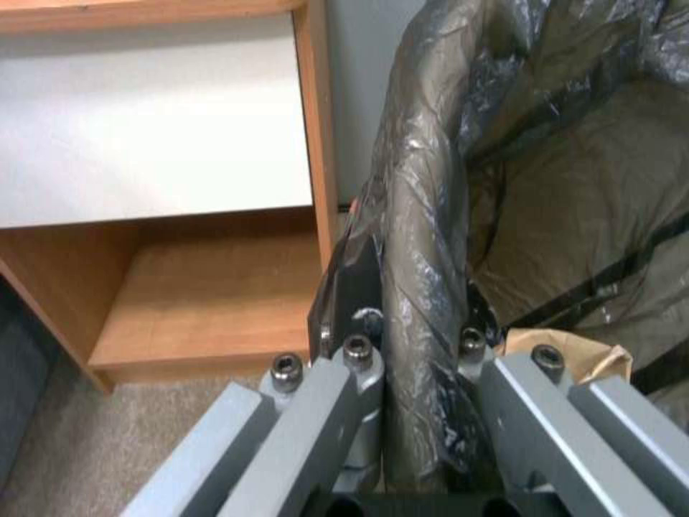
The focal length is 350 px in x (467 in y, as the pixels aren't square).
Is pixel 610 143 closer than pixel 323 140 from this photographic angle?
Yes

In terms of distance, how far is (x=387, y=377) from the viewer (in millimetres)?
105

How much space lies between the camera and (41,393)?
1.806ft

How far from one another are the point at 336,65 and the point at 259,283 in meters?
0.296

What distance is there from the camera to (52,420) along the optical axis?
527 mm

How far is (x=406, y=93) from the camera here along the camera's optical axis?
125 mm

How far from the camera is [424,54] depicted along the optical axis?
12.4 centimetres

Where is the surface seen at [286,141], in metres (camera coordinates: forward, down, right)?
(0.309, -0.081, -0.052)

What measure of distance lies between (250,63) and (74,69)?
0.134 metres

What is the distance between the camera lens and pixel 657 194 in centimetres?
21.7

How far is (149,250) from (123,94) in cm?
39.4

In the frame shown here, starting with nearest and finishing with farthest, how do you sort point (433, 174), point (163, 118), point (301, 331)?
point (433, 174)
point (163, 118)
point (301, 331)

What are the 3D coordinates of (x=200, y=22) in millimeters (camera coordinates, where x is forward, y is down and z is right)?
(251, -130, -104)

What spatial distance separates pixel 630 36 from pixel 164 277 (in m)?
0.615

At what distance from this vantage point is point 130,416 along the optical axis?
52.5 cm

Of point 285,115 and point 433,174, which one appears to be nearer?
point 433,174

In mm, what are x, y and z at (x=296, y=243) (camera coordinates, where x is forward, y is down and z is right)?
(617, -27, -85)

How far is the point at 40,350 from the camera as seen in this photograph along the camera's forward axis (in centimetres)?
55.1

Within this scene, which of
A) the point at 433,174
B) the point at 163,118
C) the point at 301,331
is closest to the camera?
the point at 433,174

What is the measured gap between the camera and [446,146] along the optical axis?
0.116 m

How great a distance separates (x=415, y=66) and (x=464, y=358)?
0.254 feet

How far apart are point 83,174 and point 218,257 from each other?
0.294 m

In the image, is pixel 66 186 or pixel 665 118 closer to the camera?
pixel 665 118
